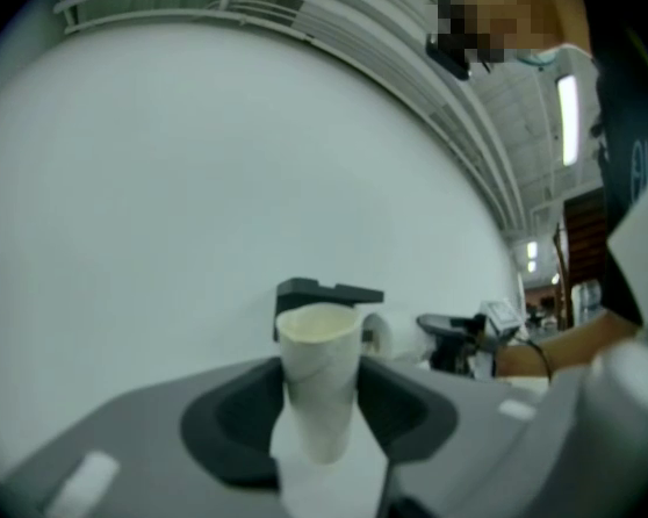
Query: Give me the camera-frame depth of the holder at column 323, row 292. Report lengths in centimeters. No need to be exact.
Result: 23 cm.
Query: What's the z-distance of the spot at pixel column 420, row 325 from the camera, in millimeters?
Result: 266 mm.
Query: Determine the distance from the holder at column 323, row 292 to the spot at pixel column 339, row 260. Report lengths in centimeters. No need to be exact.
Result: 16 cm.
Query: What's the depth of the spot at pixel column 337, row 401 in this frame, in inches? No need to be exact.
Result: 4 in.
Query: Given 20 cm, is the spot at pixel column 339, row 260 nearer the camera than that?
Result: No.
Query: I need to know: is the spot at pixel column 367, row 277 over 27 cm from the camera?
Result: Yes.
